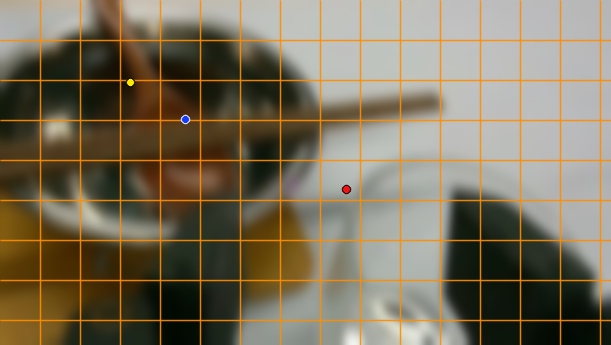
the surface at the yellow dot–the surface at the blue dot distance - 3.6 cm
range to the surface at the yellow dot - 24.6 cm
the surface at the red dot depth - 26.1 cm
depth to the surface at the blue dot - 23.7 cm
